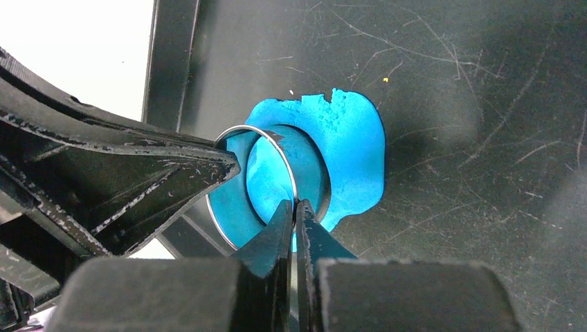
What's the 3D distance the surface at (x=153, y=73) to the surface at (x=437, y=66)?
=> About 19.8 centimeters, straight-line.
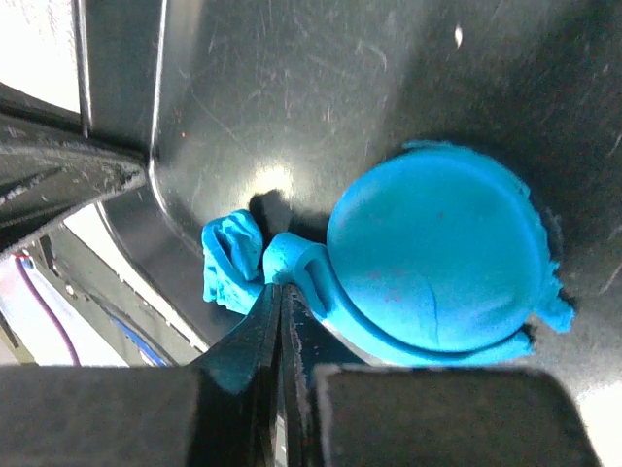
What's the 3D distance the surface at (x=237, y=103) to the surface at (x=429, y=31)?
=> About 6.7 centimeters, straight-line.
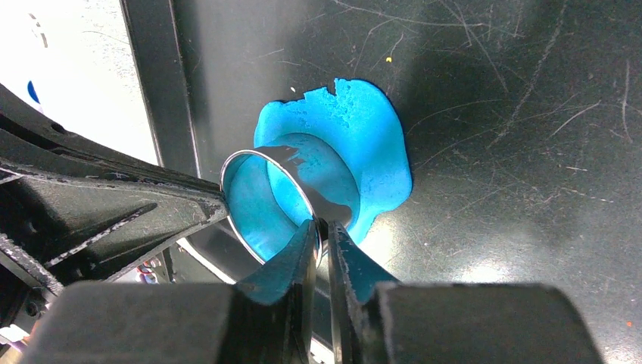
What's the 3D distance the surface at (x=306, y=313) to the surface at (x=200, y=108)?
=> About 18.6 centimeters, straight-line.
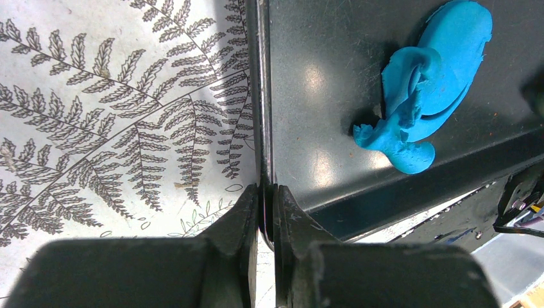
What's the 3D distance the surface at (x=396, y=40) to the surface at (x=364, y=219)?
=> About 10.5 centimeters, straight-line.
